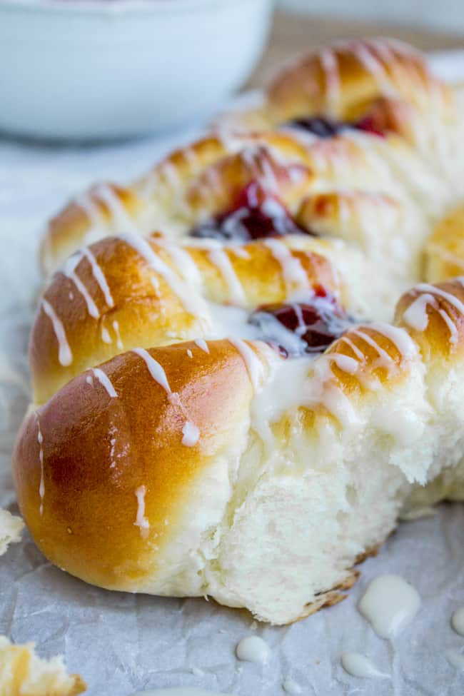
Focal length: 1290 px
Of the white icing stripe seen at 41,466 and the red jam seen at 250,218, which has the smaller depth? The white icing stripe is nearer.
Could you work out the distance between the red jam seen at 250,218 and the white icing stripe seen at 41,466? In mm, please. They're about 108 mm apart.
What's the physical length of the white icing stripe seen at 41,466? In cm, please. Looks like 2.4 cm.
